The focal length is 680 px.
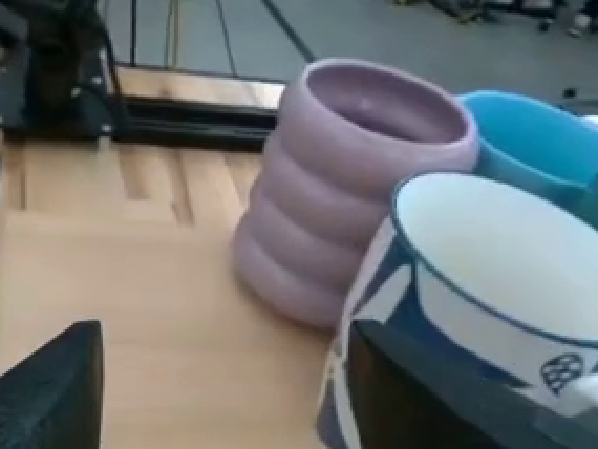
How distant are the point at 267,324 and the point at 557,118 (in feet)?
0.59

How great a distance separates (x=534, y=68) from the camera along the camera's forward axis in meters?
3.98

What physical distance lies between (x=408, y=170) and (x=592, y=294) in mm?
81

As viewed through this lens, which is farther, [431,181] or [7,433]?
[431,181]

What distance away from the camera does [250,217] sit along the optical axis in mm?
324

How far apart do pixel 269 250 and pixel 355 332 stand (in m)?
0.21

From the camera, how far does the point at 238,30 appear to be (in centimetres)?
326.4

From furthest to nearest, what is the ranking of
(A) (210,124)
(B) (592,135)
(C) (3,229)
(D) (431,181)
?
(A) (210,124) > (B) (592,135) > (C) (3,229) > (D) (431,181)

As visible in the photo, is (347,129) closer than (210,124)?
Yes

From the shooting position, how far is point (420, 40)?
12.630ft

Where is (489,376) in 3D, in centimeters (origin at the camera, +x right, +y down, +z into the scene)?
(5.3, 4.3, 20.7)

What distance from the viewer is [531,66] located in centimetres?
400.1

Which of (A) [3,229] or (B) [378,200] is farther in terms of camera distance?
(A) [3,229]

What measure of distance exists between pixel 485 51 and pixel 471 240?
4.01 meters

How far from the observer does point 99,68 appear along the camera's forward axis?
2.242 ft

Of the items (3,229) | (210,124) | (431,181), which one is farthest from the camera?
(210,124)

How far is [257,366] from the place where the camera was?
0.30 m

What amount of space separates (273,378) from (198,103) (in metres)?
0.53

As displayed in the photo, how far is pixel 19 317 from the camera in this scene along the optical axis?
278mm

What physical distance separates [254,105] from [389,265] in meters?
0.64

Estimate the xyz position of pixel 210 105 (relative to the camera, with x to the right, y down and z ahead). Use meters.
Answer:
(-0.103, -0.136, 0.777)

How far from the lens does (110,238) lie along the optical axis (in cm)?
34.2

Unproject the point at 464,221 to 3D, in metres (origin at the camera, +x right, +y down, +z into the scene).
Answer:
(0.051, -0.001, 0.231)
